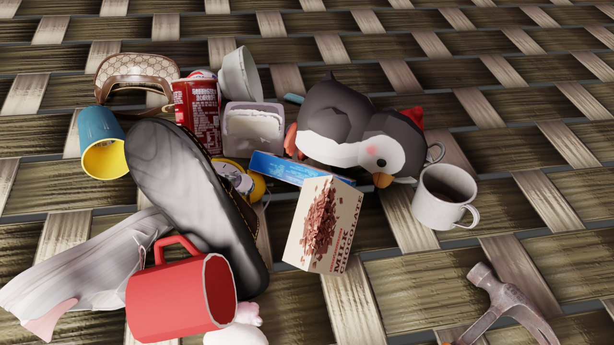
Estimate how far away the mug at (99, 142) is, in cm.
71.1
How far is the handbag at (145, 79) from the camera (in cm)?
82.9
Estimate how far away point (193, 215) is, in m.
0.530
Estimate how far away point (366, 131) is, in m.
0.558
